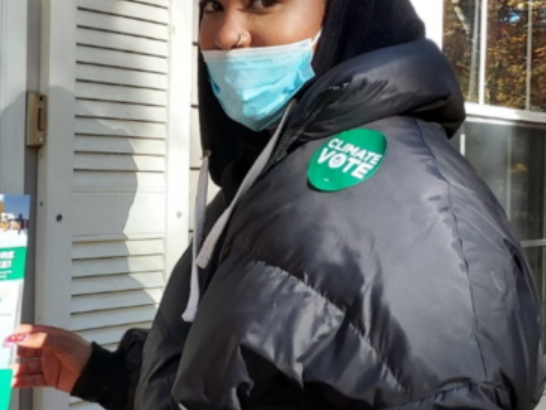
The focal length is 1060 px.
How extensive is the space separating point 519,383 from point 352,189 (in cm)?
26

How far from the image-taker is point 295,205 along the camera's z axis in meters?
1.15

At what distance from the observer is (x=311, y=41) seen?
142 cm

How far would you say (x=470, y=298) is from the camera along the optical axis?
109 centimetres

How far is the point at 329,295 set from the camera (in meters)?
1.09

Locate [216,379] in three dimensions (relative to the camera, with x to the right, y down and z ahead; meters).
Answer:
(-0.06, 0.19, 1.12)

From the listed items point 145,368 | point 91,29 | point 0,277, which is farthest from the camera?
point 91,29

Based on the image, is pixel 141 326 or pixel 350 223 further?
pixel 141 326

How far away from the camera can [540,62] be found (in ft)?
12.6

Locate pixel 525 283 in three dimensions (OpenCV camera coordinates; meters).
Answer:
(0.28, 0.09, 1.19)

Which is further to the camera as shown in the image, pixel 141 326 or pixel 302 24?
pixel 141 326

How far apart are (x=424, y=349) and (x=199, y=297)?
0.36 metres

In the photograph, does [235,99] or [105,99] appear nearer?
[235,99]

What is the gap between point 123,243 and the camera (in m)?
2.09

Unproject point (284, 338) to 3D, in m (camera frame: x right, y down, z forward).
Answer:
(0.01, 0.14, 1.09)

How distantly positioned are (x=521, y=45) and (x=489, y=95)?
0.93ft

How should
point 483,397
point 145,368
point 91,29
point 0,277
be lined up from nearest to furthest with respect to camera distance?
point 483,397 < point 145,368 < point 0,277 < point 91,29

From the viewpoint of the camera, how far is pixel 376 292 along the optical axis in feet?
3.51

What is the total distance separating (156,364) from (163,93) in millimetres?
938

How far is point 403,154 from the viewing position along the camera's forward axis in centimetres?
118

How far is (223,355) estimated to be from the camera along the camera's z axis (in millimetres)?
1118

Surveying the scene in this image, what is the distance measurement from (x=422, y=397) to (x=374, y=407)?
48 millimetres

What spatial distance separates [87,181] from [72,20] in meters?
0.30
